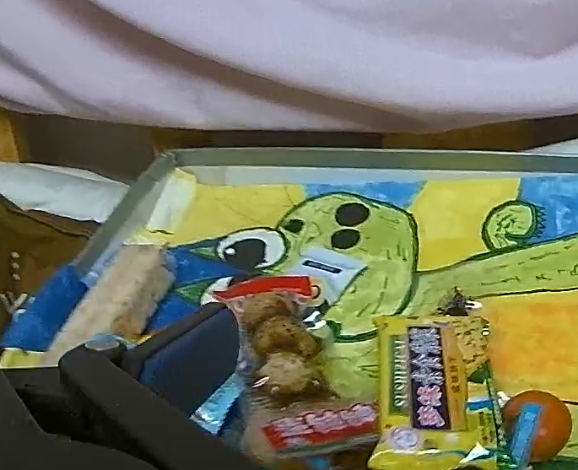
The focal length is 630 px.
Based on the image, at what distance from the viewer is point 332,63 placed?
41.6 cm

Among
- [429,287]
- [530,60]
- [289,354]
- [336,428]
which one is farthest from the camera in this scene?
[530,60]

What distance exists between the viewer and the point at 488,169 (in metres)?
0.410

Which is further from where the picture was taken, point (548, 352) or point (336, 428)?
point (548, 352)

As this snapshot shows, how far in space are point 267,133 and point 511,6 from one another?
0.206 m

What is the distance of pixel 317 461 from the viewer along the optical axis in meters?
0.264

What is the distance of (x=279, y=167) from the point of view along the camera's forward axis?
47.4 cm

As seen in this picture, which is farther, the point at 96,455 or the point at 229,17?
the point at 229,17

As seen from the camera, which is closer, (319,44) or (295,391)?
(295,391)

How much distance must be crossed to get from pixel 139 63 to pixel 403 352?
298mm

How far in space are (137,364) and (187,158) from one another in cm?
40.8

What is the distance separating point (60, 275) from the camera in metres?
0.401

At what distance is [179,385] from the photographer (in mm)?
111

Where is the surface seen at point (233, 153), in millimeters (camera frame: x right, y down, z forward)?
(-44, -61, 484)

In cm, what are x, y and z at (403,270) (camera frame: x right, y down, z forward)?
(7.0, 2.2, 38.3)

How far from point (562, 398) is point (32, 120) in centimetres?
48.7

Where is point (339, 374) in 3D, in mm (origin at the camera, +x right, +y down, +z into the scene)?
(25, 75, 334)

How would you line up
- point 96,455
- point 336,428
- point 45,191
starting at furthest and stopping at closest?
point 45,191
point 336,428
point 96,455

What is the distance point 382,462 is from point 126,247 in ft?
0.820

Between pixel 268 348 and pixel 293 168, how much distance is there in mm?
190

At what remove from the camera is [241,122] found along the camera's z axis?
463mm

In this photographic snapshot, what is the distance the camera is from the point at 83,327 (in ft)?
1.174

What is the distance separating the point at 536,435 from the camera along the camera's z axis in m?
0.247
